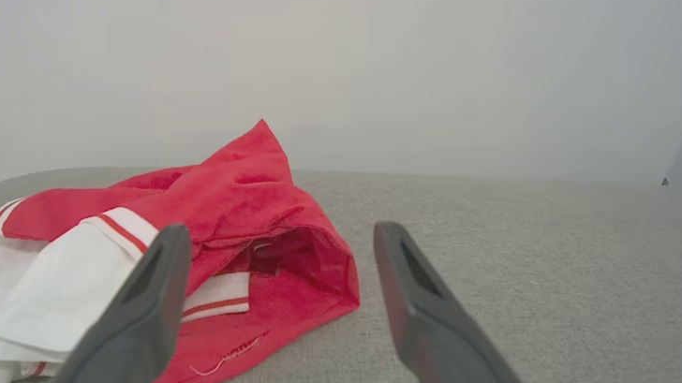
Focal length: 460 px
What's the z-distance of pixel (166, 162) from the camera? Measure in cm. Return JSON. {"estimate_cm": 62.3}
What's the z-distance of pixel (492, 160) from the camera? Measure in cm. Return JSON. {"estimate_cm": 69.4}
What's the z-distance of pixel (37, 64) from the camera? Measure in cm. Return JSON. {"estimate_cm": 53.9}
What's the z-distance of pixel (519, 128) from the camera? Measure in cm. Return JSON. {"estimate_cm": 67.4}
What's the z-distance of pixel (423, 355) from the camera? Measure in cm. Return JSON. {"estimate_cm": 8.0}
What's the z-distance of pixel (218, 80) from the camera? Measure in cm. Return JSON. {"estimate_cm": 58.1}
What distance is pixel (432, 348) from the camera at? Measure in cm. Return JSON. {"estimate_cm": 7.8}
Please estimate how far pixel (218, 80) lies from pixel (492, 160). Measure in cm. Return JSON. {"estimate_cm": 40.4}
